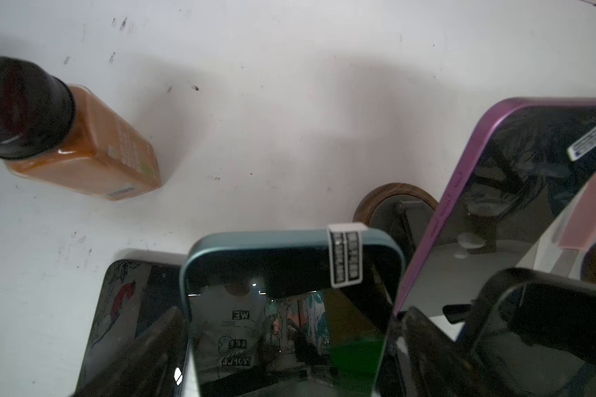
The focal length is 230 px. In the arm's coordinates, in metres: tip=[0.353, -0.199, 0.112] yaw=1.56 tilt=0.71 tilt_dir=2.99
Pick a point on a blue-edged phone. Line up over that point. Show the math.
Blue-edged phone: at (289, 313)
Where the gripper would land: (289, 320)
Error right in the picture ~ -0.002 m
Error up in the picture ~ 0.007 m
Picture right, in the arm's axes = (cos(yaw), sin(yaw)) = (cos(1.56), sin(1.56)) = (0.011, 1.000)
Picture up, in the arm's axes = (-sin(yaw), cos(yaw)) = (-1.000, 0.011)
Move = error right * picture right + error up * picture up = -0.002 * (0.011, 1.000) + 0.007 * (-1.000, 0.011) = (-0.007, -0.002) m
Target = tip + move = (0.353, -0.199) + (-0.007, -0.002) = (0.346, -0.201) m
Distance to move = sqrt((-0.007)**2 + (-0.002)**2) = 0.007 m
Lined up already (within 0.02 m)? 0.007 < 0.02, so yes
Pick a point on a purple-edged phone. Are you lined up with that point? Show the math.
Purple-edged phone: at (498, 198)
Where the gripper would land: (289, 320)
Error right in the picture ~ 0.100 m
Error up in the picture ~ 0.047 m
Picture right, in the arm's axes = (cos(yaw), sin(yaw)) = (cos(1.56), sin(1.56)) = (0.011, 1.000)
Picture up, in the arm's axes = (-sin(yaw), cos(yaw)) = (-1.000, 0.011)
Move = error right * picture right + error up * picture up = 0.100 * (0.011, 1.000) + 0.047 * (-1.000, 0.011) = (-0.046, 0.101) m
Target = tip + move = (0.353, -0.199) + (-0.046, 0.101) = (0.307, -0.098) m
Distance to move = sqrt((-0.046)**2 + 0.101**2) = 0.111 m
Lined up (within 0.02 m)? 0.111 >= 0.02, so no
